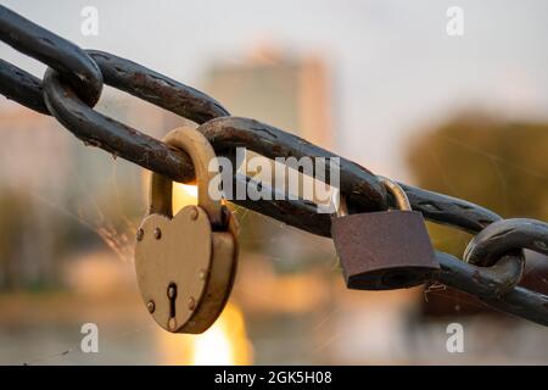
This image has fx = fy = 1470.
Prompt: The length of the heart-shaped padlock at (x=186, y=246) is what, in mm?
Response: 93mm

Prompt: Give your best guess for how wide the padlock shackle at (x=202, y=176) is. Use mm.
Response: 30mm

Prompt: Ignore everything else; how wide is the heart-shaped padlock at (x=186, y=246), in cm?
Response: 4.5cm

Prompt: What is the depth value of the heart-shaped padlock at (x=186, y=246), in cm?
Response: 67.4cm

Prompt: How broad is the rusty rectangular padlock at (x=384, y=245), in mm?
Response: 50mm

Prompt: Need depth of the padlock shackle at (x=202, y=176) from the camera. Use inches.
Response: 27.0in

